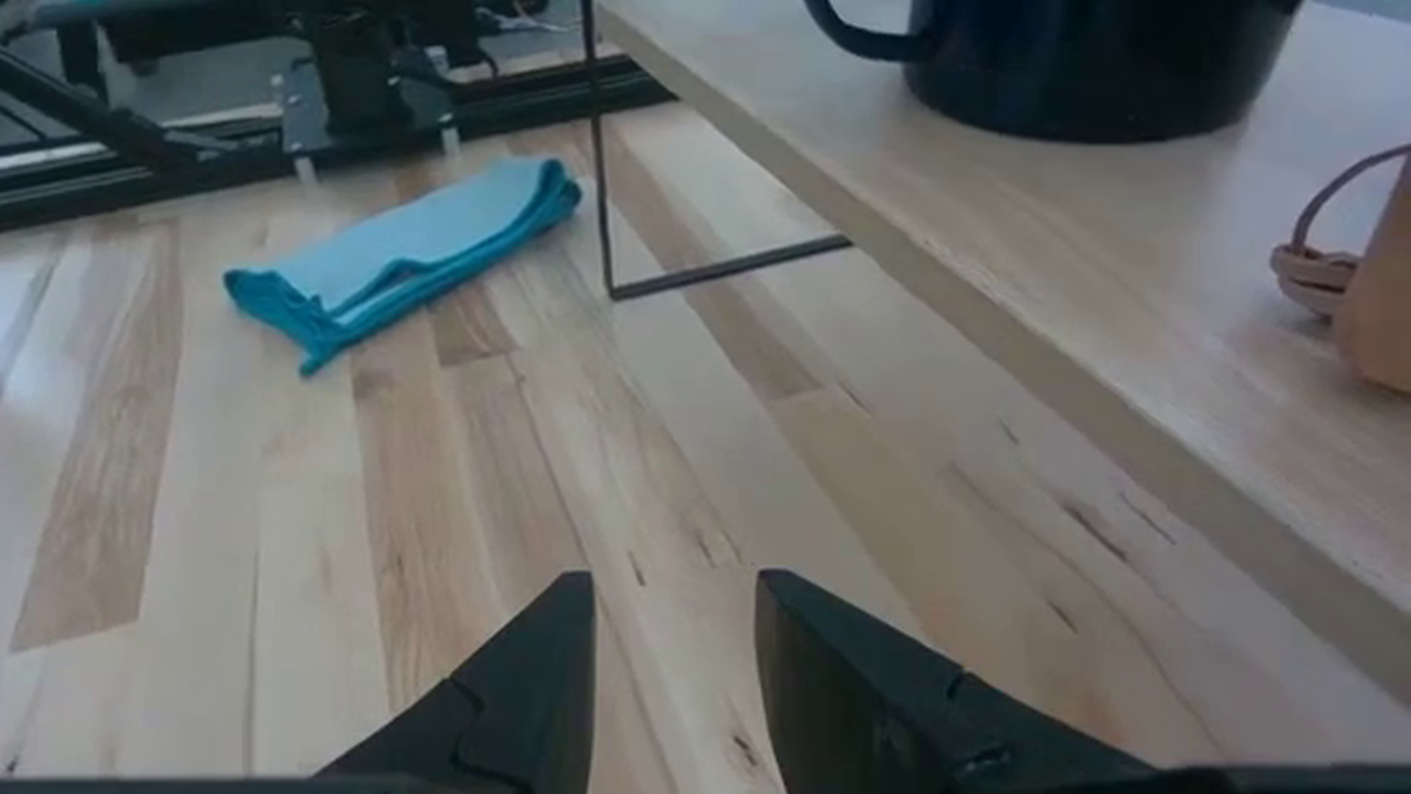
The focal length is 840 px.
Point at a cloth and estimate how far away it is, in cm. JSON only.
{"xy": [337, 289], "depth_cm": 44.3}
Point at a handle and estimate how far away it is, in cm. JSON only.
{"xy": [880, 44], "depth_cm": 22.1}
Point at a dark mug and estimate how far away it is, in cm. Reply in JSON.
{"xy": [1062, 65], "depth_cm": 19.3}
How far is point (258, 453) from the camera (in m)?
0.373
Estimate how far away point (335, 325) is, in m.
0.425
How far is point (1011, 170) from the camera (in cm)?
19.4
